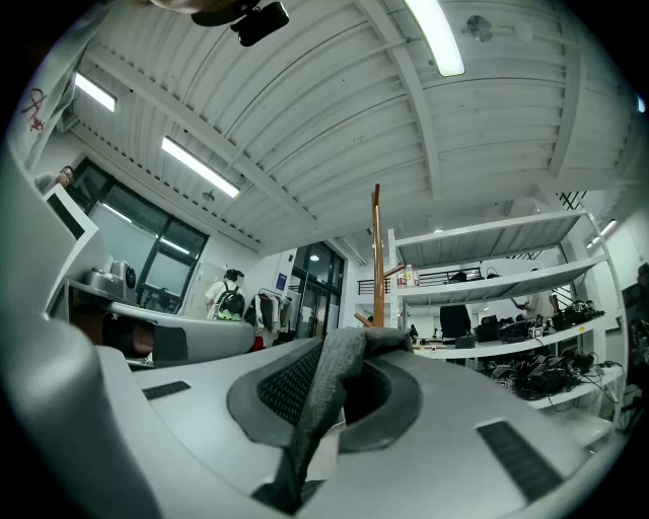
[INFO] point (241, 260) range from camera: 3.26 m
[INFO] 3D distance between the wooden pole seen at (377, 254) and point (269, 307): 3.47 m
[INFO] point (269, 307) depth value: 3.42 m
